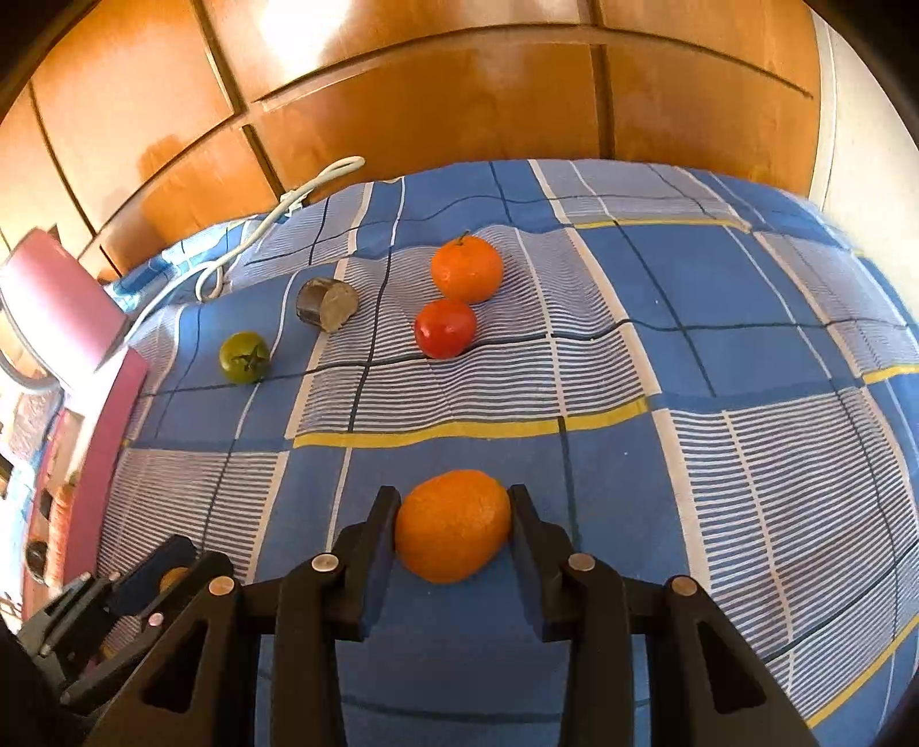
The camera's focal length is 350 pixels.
Q: From what you can see on screen, is the green round fruit at (244, 351) up or down from the orange at (454, 520)?
A: up
Q: Does the red tomato at (445, 325) have a width smaller than 5.7 centimeters? Answer yes or no.
A: yes
Q: Is the orange at (454, 520) sitting left or right of the green round fruit at (244, 351) in the photo?
A: right
